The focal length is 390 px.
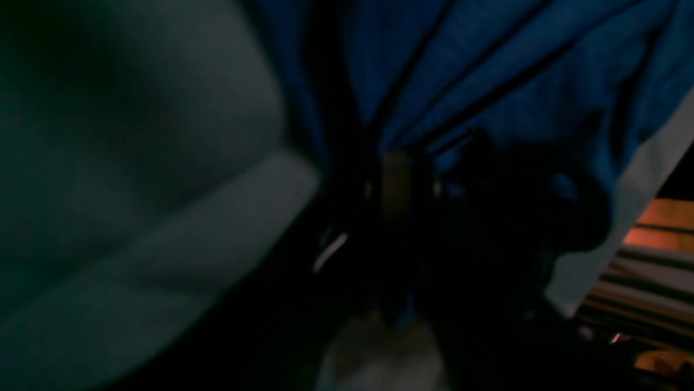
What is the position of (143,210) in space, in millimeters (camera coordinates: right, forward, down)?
(-53, 108, 4)

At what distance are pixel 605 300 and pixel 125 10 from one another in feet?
1.199

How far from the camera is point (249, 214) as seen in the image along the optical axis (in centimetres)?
12.0

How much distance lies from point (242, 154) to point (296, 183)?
0.70 inches

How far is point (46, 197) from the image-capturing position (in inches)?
3.89

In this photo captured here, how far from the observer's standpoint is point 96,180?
0.103 m

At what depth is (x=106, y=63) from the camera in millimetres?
101

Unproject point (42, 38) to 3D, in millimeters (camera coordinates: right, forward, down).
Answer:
(-69, 96, -36)

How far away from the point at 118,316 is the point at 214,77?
0.069 m

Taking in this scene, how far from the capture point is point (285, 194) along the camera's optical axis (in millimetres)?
123

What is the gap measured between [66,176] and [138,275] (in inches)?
1.17

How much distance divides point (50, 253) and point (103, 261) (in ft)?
0.036

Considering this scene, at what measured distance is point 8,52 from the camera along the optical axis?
3.67 inches

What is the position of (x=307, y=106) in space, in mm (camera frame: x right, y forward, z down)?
(-11, 117, -26)

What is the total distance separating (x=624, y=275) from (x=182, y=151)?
13.75 inches

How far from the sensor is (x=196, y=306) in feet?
0.377

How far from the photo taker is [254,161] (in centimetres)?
11.9

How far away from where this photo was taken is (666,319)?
0.870 feet
